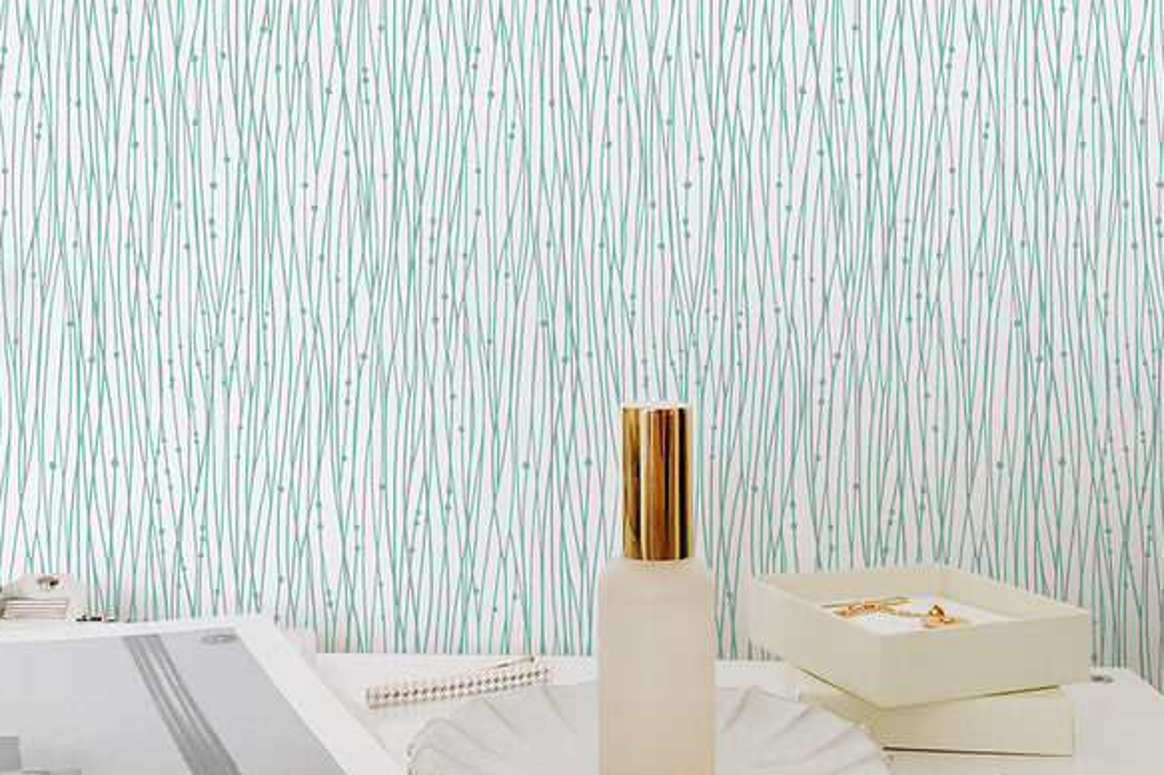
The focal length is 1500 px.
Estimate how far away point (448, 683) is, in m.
0.838
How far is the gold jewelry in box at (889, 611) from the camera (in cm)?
84.0
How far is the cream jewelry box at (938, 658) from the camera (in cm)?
74.5
